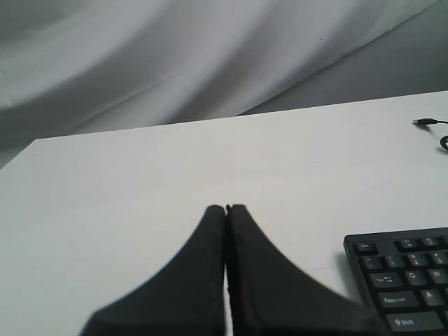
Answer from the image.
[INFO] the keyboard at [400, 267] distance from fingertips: 23.0cm
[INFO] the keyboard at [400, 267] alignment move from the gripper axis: right 14.5cm and down 11.7cm
